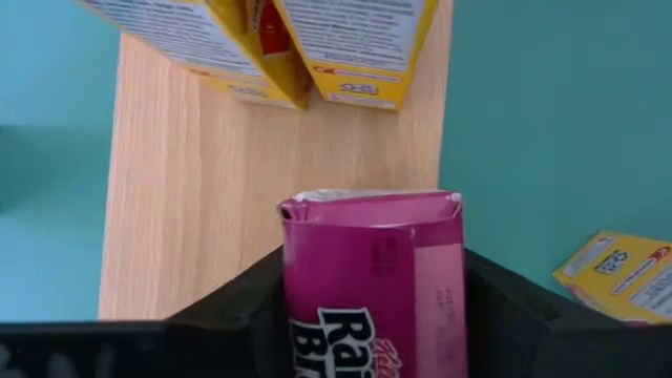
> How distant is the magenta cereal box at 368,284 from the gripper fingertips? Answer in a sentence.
The magenta cereal box at 368,284 lies roughly 4.2 centimeters from the fingertips.
